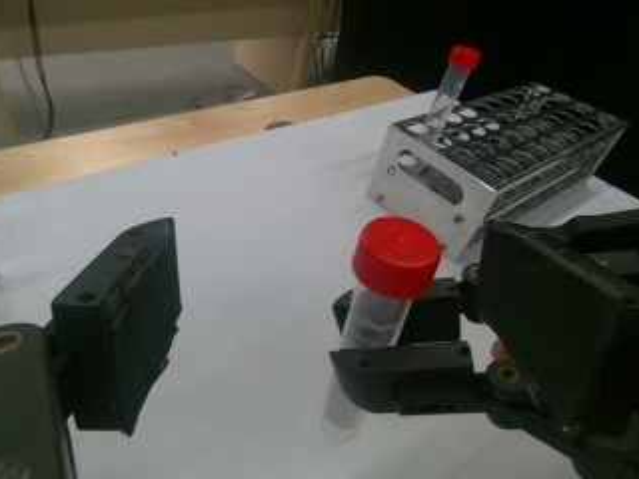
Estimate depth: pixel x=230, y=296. about 28.9 cm
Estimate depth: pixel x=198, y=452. about 21.3 cm
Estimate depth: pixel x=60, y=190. about 33.2 cm
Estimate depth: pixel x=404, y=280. about 10.7 cm
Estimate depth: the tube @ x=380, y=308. about 11.7 cm
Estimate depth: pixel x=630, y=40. about 87.8 cm
